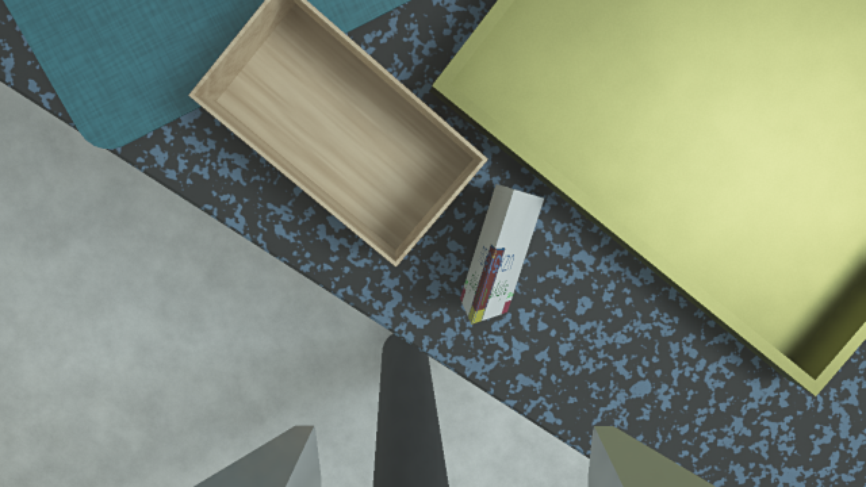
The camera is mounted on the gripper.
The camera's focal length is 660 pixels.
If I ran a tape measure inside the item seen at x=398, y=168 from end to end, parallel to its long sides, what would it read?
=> 112 mm.
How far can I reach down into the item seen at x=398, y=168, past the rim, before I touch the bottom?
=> 35 mm.
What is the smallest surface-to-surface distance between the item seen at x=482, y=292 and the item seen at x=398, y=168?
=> 16 mm.
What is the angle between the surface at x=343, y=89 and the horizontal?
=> 0 degrees.
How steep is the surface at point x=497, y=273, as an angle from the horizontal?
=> 63 degrees.
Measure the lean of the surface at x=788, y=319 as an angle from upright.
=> 90 degrees.
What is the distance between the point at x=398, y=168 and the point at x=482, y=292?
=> 79 mm.
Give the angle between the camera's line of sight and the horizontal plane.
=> 81 degrees.
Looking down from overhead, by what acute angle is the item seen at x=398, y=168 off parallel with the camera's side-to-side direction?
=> 41 degrees.
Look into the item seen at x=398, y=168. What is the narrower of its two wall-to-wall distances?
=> 60 mm.
